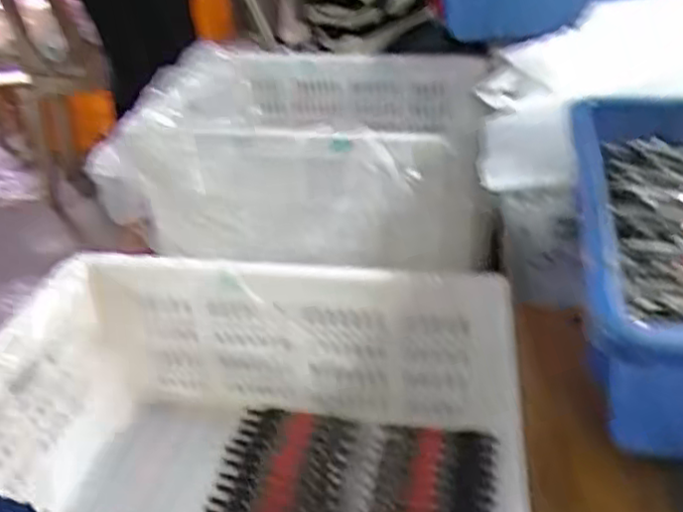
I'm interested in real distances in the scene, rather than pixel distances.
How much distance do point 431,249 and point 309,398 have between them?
0.276 m

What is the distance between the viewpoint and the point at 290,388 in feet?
2.483

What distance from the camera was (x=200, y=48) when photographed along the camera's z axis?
1059 mm

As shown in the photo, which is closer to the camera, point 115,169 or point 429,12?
point 115,169

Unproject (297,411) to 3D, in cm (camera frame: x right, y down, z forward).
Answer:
(-4.9, 17.3, 76.9)

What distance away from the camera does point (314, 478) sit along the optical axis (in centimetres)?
69.2

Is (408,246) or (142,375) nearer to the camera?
(142,375)

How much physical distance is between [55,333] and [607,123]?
53.4cm

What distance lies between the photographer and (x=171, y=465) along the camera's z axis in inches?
28.14

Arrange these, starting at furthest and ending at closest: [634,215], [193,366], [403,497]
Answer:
[193,366] → [403,497] → [634,215]

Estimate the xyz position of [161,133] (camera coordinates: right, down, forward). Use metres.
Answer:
(-0.236, -0.161, 0.905)

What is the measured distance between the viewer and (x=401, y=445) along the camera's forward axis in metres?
0.735

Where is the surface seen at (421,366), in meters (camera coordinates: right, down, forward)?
(0.082, 0.114, 0.712)

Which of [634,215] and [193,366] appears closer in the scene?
[634,215]

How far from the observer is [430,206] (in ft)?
2.900

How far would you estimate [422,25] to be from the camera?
1282 mm

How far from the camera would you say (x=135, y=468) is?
0.720 meters

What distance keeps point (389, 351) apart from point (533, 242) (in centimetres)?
26.8

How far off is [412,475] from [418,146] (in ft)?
1.264

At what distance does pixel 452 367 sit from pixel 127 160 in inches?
20.38

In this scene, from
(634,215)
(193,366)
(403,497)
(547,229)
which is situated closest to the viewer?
(634,215)

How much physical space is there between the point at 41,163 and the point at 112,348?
1.738 m

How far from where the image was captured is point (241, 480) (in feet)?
2.290
